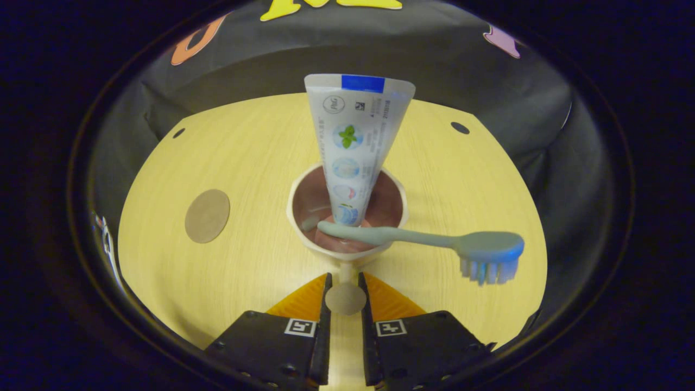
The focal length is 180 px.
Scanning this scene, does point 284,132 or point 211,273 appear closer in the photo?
point 211,273

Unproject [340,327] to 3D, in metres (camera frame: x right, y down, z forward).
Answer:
(-0.010, 0.161, 0.146)

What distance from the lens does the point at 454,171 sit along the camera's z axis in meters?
0.263

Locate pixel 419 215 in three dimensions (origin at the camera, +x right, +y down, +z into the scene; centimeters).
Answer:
(9.4, 2.3, 22.0)

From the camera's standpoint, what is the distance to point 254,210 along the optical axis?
0.215m

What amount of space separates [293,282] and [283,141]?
10.35 inches

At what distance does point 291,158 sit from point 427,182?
8.62 inches

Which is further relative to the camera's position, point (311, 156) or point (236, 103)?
point (236, 103)

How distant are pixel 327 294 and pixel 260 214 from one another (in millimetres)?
161

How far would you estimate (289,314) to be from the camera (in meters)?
0.076

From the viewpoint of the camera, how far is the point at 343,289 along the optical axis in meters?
0.102

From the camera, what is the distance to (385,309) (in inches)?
3.35

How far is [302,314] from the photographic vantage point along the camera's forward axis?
0.259 feet

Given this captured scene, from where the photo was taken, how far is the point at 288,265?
183 mm

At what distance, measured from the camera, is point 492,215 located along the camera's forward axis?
220 mm

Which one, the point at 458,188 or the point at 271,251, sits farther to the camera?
the point at 458,188

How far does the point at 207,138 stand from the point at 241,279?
390mm

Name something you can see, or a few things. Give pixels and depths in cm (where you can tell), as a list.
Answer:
- coaster (207, 215): 20.4 cm
- toothpaste (355, 146)
- cup (385, 210)
- desktop (250, 271): 17.3 cm
- toothbrush (423, 241)
